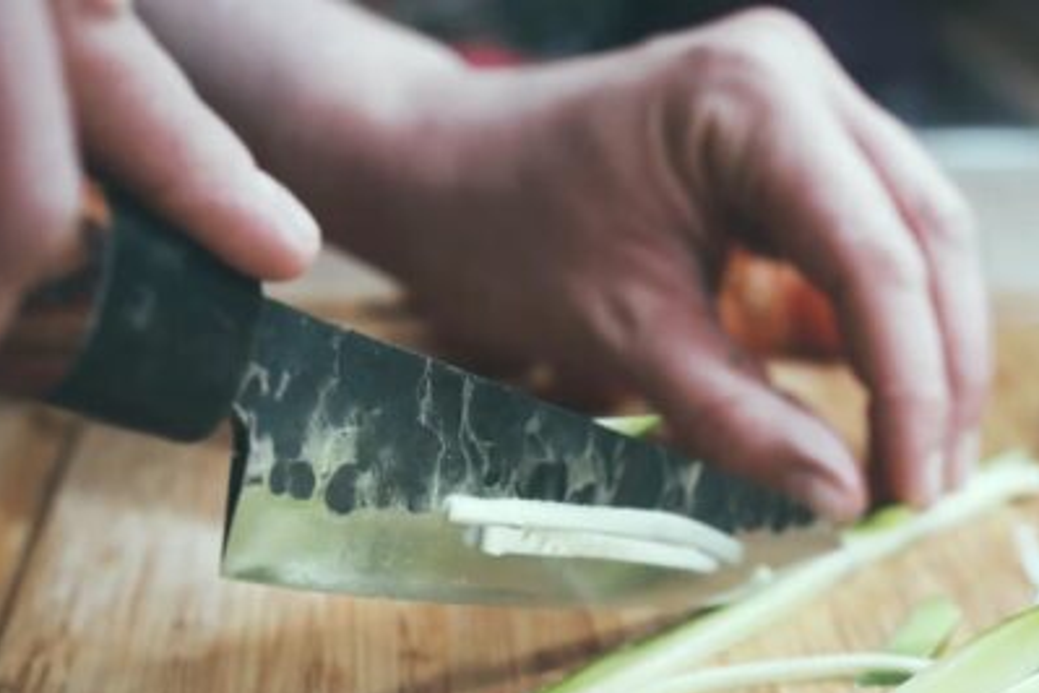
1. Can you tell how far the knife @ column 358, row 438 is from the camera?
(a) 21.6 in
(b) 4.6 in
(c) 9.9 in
(a)
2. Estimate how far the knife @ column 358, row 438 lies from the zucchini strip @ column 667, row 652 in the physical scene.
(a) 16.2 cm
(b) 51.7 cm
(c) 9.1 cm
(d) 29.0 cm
(c)
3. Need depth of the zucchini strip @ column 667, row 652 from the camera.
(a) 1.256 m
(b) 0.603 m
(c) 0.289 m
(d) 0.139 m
(b)
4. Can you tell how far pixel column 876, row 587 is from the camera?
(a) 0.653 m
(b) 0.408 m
(a)
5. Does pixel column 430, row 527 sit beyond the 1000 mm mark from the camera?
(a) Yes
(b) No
(b)
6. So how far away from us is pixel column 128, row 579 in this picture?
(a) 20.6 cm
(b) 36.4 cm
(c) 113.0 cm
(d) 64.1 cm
(d)
